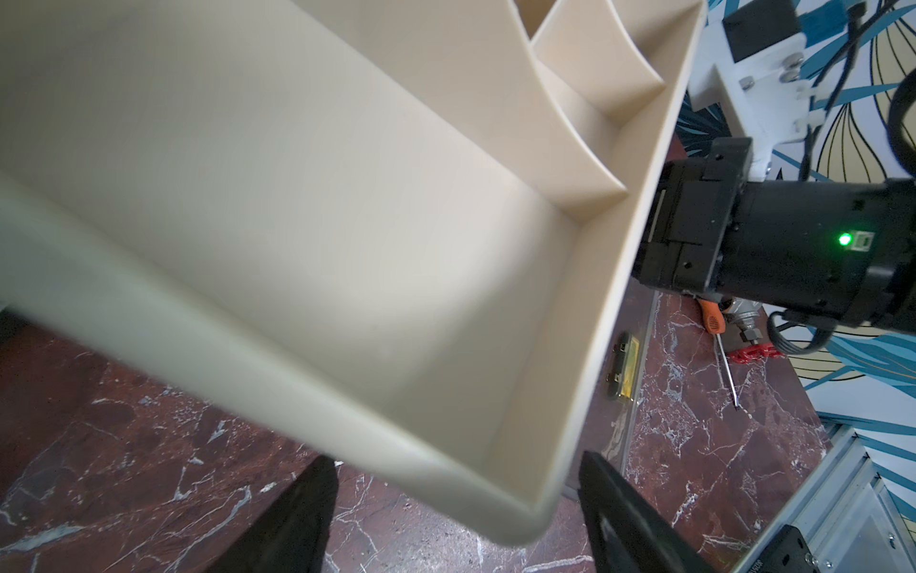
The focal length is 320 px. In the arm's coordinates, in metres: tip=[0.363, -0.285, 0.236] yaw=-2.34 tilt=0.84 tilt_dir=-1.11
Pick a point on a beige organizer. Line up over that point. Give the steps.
Beige organizer: at (326, 201)
Where the gripper would land: (374, 418)
Error right in the image ≈ -0.043 m
Error up in the image ≈ 0.067 m
Image right, in the arm's axes = (cos(yaw), sin(yaw)) = (cos(-2.34), sin(-2.34)) = (-0.696, -0.718)
Image up, in the arm's axes = (-sin(yaw), cos(yaw)) = (0.718, -0.696)
Move = error right × image right + error up × image up = -0.043 × (-0.696, -0.718) + 0.067 × (0.718, -0.696) = (0.078, -0.016) m
Goal = tip + move = (0.363, -0.285) + (0.078, -0.016) = (0.441, -0.301) m
Length of the move = √(0.078² + (-0.016)²) = 0.080 m
Lined up to begin with (within 0.02 m)? 0.080 ≥ 0.02, so no
